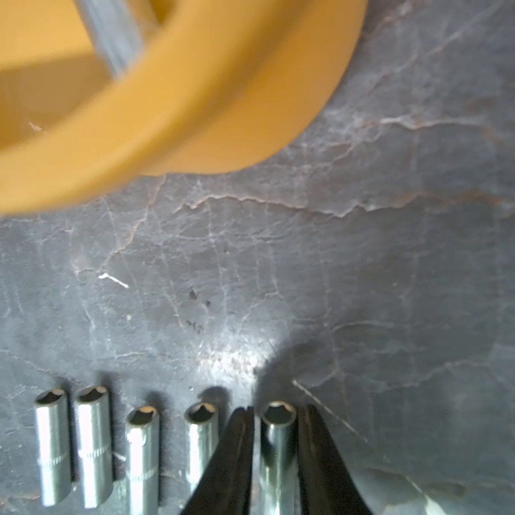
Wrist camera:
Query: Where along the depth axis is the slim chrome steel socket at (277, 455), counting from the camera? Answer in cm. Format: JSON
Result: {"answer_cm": 8.1}
